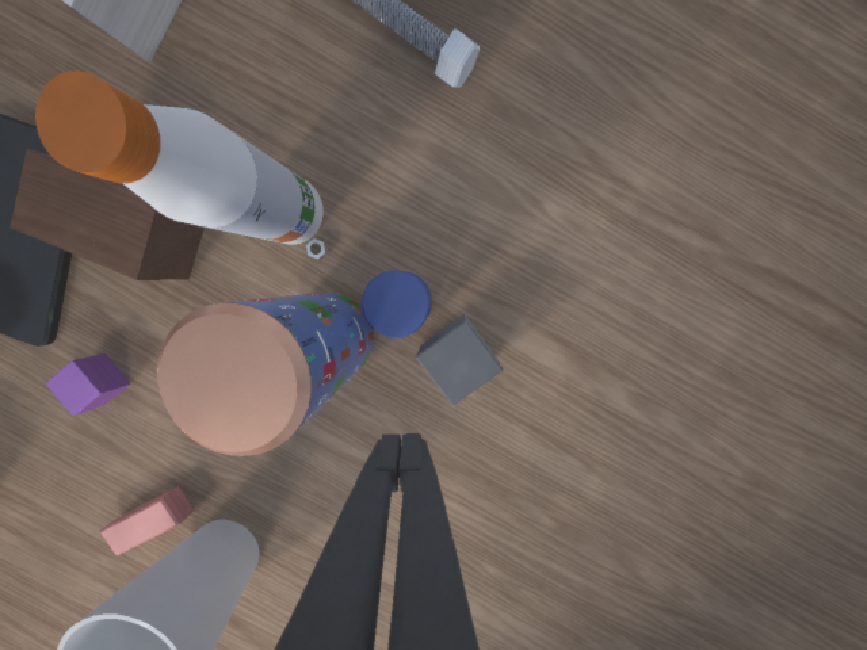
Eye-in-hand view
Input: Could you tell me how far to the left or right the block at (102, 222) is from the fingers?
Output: left: 19.4 cm
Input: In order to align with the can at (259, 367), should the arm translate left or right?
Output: left
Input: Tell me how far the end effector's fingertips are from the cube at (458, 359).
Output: around 10.6 cm
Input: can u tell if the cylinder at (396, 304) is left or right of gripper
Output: left
